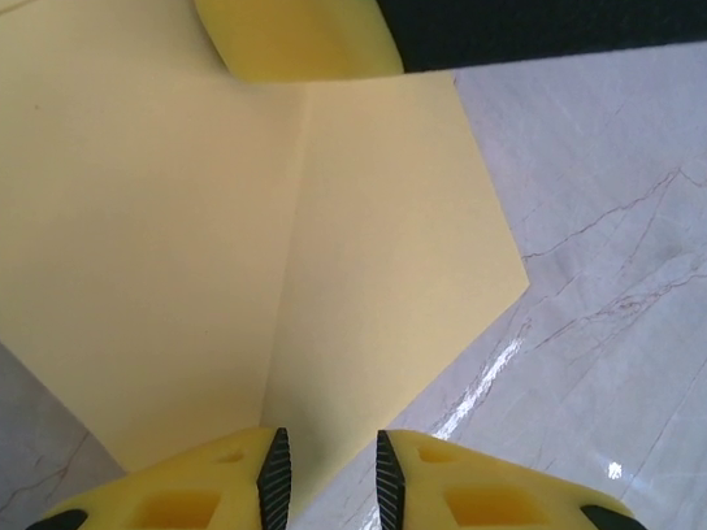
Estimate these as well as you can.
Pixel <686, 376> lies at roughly 7.2in from the camera.
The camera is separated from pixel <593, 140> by 5.5in.
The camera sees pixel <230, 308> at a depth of 3.4in.
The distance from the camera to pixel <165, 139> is 3.1in.
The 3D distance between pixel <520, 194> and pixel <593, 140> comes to 1.3in.
